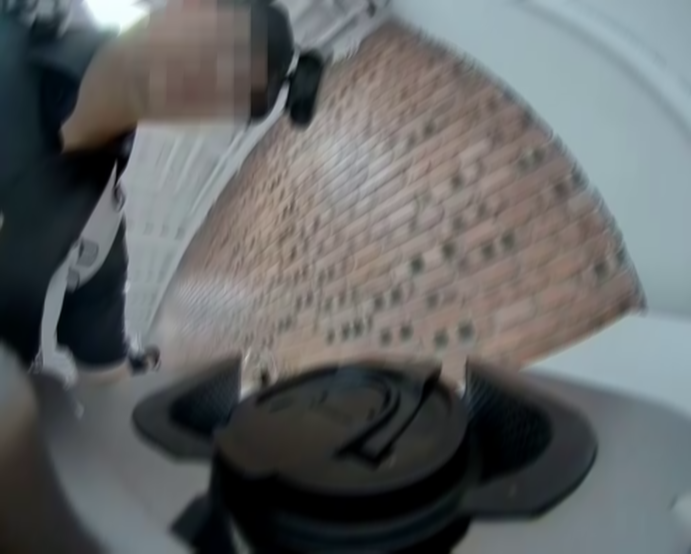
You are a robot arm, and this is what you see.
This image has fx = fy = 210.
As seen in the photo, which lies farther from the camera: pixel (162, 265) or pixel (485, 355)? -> pixel (162, 265)
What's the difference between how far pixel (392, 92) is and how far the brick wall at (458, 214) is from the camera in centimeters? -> 13.3 centimetres
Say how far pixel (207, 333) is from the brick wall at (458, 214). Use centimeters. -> 203.6 centimetres
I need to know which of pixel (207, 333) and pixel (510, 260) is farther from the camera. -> pixel (207, 333)
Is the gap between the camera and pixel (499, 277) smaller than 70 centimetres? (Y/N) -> Y
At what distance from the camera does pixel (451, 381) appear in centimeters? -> 56.2 centimetres
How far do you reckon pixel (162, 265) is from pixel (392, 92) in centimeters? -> 423.5 centimetres
